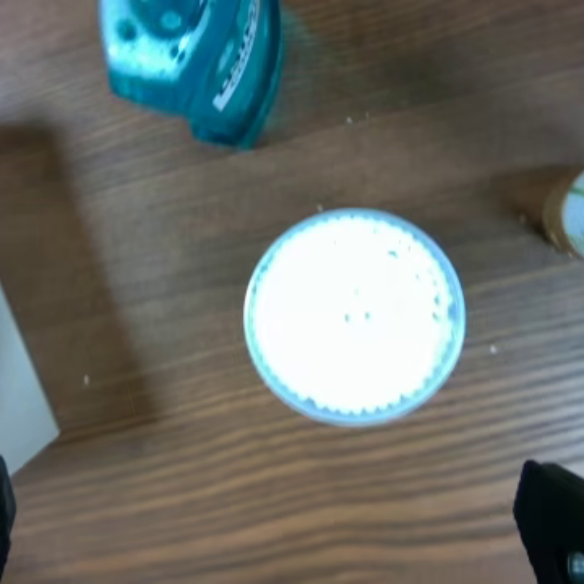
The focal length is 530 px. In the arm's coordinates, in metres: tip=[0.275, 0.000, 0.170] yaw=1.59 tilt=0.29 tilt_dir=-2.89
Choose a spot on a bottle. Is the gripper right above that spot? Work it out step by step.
Bottle: pixel (193, 49)
Going straight down, the gripper lands at: (298, 345)
Offset right in the image: about -0.026 m
Offset up in the image: about 0.091 m
Image right, in the arm's axes = (cos(yaw), sin(yaw)) = (cos(1.59), sin(1.59)) = (-0.019, 1.000)
Image up, in the arm's axes = (-sin(yaw), cos(yaw)) = (-1.000, -0.019)
Move = offset right * image right + offset up * image up = -0.026 * (-0.019, 1.000) + 0.091 * (-1.000, -0.019) = (-0.091, -0.028) m
New position = tip + move = (0.275, 0.000) + (-0.091, -0.028) = (0.184, -0.028) m
Distance to move = sqrt((-0.091)^2 + (-0.028)^2) = 0.095 m
Lined up (within 0.02 m)? 0.095 >= 0.02, so no
